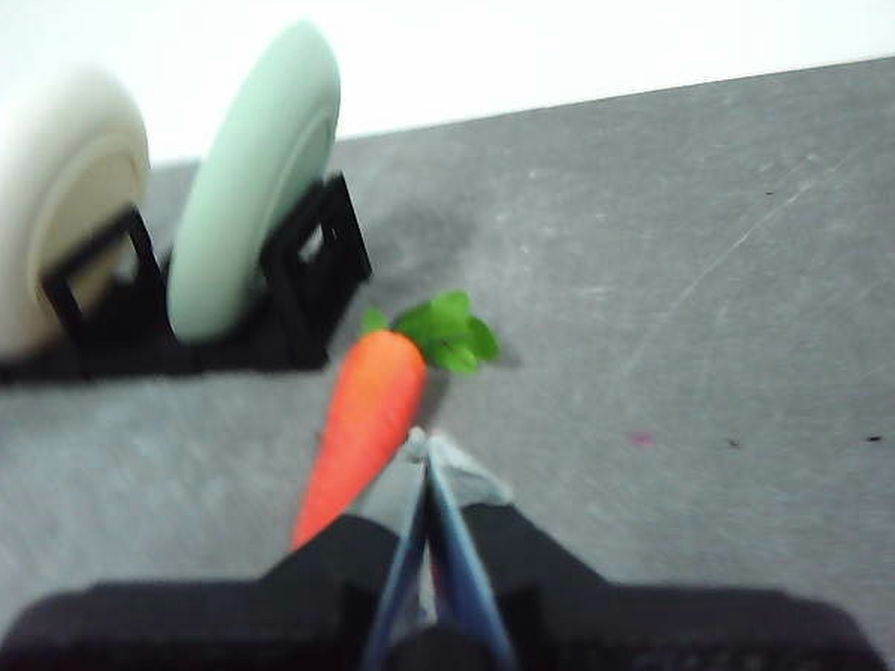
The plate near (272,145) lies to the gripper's left.
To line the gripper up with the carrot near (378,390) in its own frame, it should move 0.023 m left and 0.073 m down.
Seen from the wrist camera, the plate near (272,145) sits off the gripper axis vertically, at 0.033 m up.
